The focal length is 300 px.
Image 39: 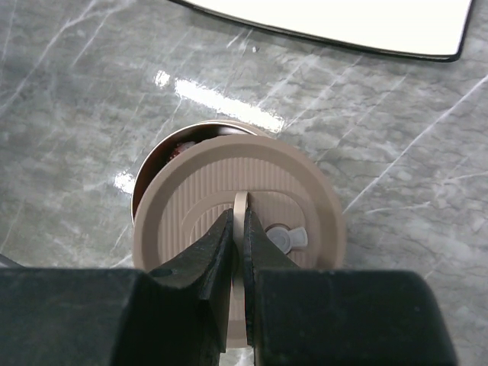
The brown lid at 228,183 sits 16.1 cm from the camera.
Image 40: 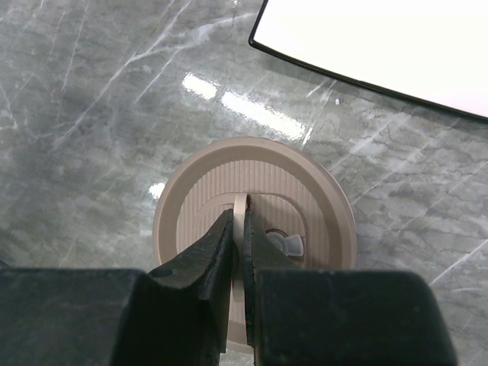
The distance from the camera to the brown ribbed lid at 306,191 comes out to 16.3 cm.
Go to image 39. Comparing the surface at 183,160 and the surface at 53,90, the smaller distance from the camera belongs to the surface at 183,160.
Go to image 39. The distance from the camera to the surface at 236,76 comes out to 24.2 cm.
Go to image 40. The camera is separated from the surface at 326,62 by 20.3 cm.
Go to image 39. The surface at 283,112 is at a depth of 23.6 cm.
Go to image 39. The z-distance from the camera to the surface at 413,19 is 20.4 cm.
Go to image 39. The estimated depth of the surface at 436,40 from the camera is 19.7 cm.
